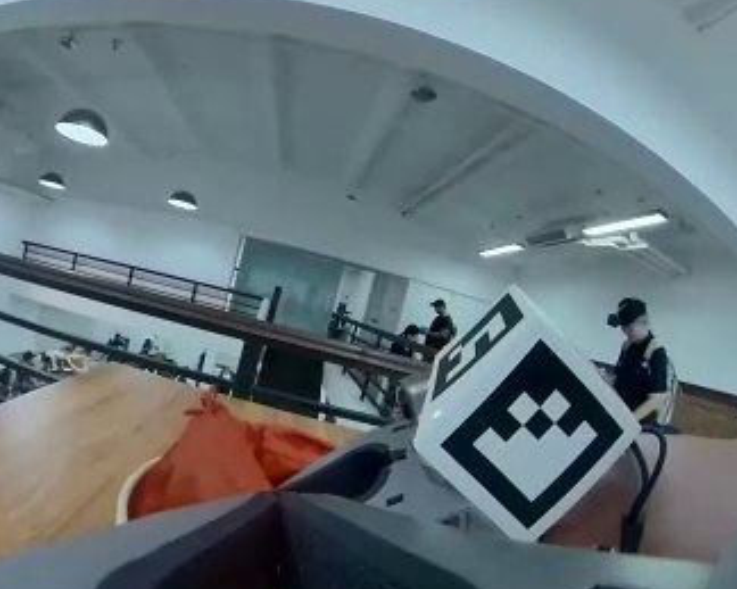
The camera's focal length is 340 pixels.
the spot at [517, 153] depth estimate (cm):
422.3
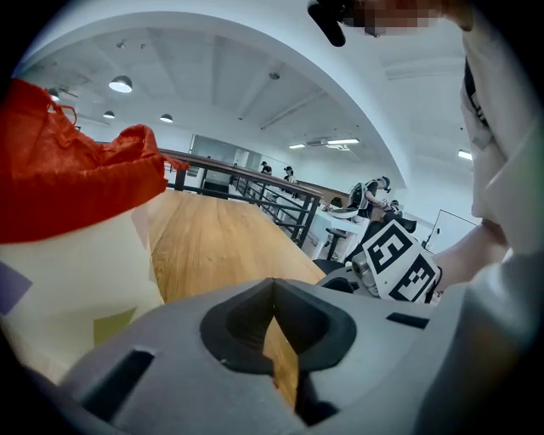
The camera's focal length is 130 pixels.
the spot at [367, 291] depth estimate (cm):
13.2
